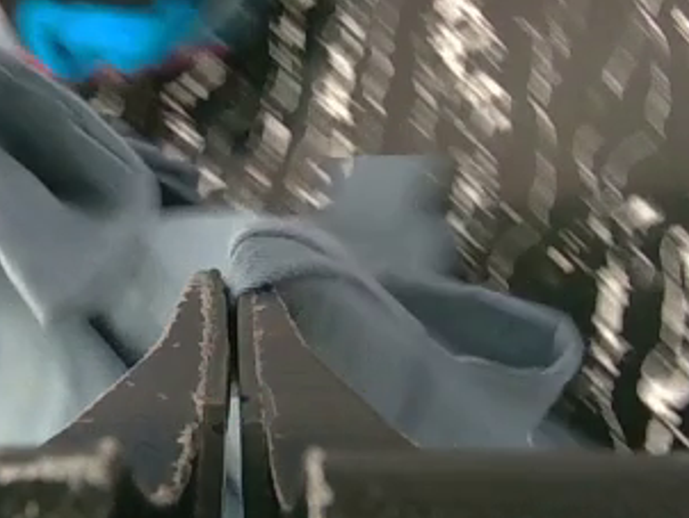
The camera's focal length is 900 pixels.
What's the additional depth of the surface at 649,409 compared with the surface at 179,373, in metres? Answer: 0.416 m.
Which one's nearer, the surface at 653,144 or the surface at 329,110? Answer: The surface at 653,144.
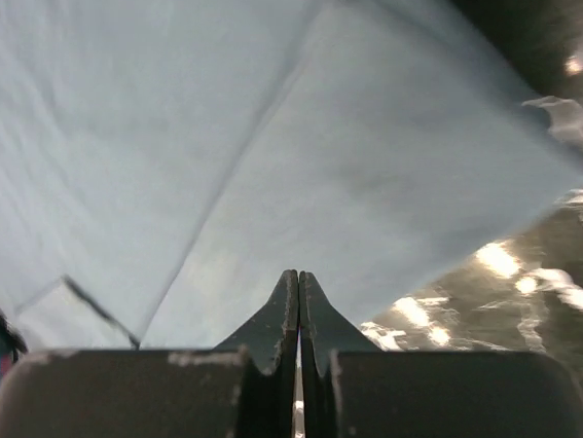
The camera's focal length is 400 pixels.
What's the additional depth of the surface at 29,203 compared with the surface at 489,60, in metres? Answer: 0.229 m.
Which one's nearer, the surface at 14,120 or the surface at 572,268? Answer: The surface at 572,268.
